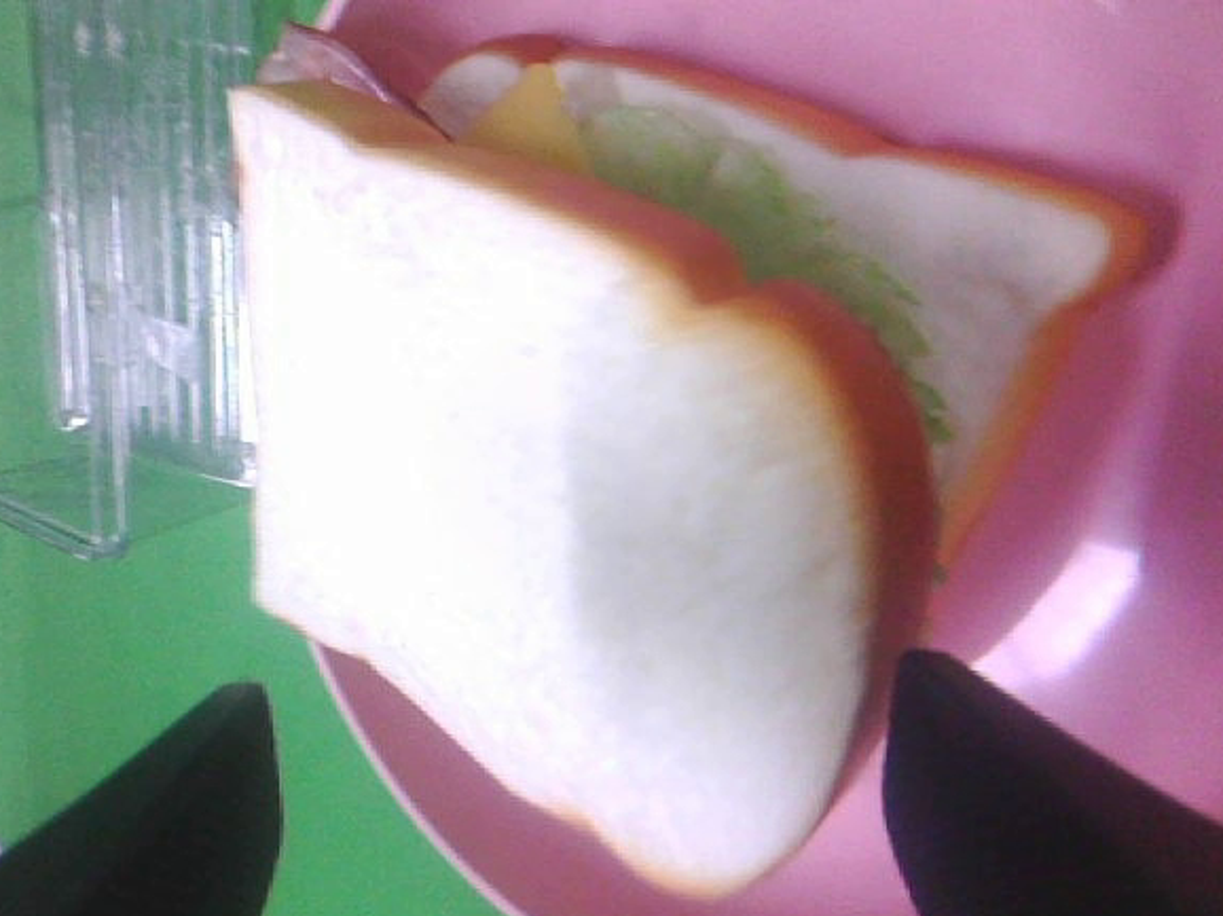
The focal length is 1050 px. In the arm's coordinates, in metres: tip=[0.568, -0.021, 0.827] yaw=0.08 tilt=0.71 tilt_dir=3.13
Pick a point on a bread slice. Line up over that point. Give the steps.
Bread slice: at (595, 485)
Going straight down, the gripper lands at: (707, 648)
Offset right in the image: about -0.018 m
Offset up in the image: about 0.021 m
Image right, in the arm's axes = (cos(yaw), sin(yaw)) = (cos(0.08), sin(0.08)) = (0.997, 0.080)
Image up, in the arm's axes = (-sin(yaw), cos(yaw)) = (-0.080, 0.997)
Move = offset right * image right + offset up * image up = -0.018 * (0.997, 0.080) + 0.021 * (-0.080, 0.997) = (-0.020, 0.019) m
New position = tip + move = (0.568, -0.021) + (-0.020, 0.019) = (0.548, -0.002) m
Length of the move = sqrt((-0.020)^2 + 0.019^2) = 0.028 m
Lined up already (within 0.02 m)? 0.028 >= 0.02, so no
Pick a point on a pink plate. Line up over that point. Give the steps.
Pink plate: at (1090, 593)
Going straight down, the gripper lands at: (707, 648)
Offset right in the image: about 0.035 m
Offset up in the image: about 0.003 m
Image right, in the arm's axes = (cos(yaw), sin(yaw)) = (cos(0.08), sin(0.08)) = (0.997, 0.080)
Image up, in the arm's axes = (-sin(yaw), cos(yaw)) = (-0.080, 0.997)
Move = offset right * image right + offset up * image up = 0.035 * (0.997, 0.080) + 0.003 * (-0.080, 0.997) = (0.035, 0.006) m
New position = tip + move = (0.568, -0.021) + (0.035, 0.006) = (0.603, -0.015) m
Length of the move = sqrt(0.035^2 + 0.006^2) = 0.036 m
Lined up already (within 0.02 m)? 0.036 >= 0.02, so no
